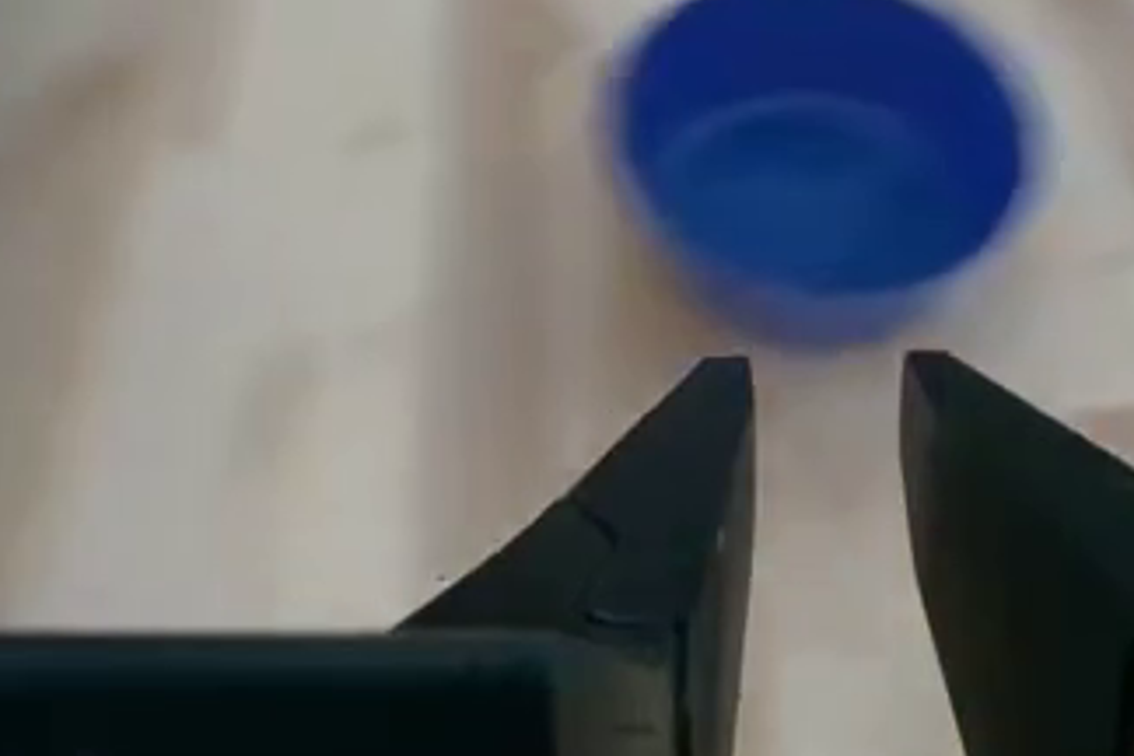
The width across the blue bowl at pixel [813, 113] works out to 11.0 cm.
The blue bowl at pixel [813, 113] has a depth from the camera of 36.7 cm.
